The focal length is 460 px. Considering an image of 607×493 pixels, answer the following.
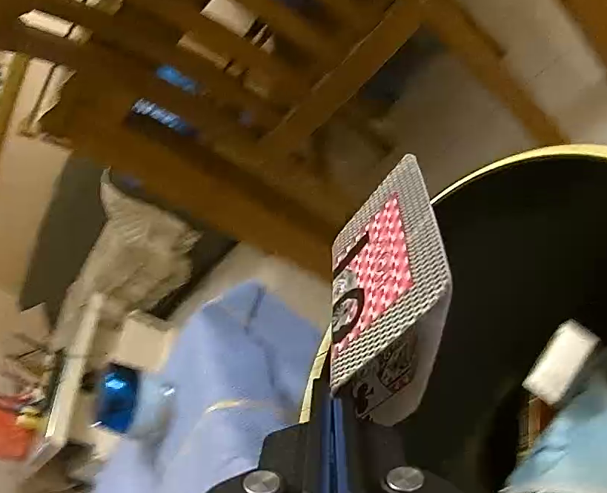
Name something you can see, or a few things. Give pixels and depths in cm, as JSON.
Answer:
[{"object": "small white box", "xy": [561, 359], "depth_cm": 24.4}]

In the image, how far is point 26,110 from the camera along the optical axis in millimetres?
2230

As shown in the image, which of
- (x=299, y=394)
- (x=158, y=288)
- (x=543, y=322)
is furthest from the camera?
(x=158, y=288)

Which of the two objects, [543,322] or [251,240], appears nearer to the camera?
[543,322]

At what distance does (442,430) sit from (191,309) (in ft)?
5.383

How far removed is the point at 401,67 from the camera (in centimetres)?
134.9

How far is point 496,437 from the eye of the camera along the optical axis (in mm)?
310

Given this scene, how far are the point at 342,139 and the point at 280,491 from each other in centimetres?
141.5

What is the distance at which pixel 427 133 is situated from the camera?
1095mm

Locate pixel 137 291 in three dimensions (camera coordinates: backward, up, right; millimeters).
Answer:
(-1932, -193, -739)

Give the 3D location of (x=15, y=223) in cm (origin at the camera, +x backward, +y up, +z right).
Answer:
(-282.4, 19.3, -207.7)

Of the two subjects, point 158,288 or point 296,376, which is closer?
point 296,376

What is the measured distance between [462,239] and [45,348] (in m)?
3.339

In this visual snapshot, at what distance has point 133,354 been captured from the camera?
154.6 centimetres

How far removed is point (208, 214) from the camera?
850 mm

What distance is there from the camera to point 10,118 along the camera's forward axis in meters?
2.264

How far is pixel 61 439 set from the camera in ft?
3.925

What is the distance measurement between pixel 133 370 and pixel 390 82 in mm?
1212
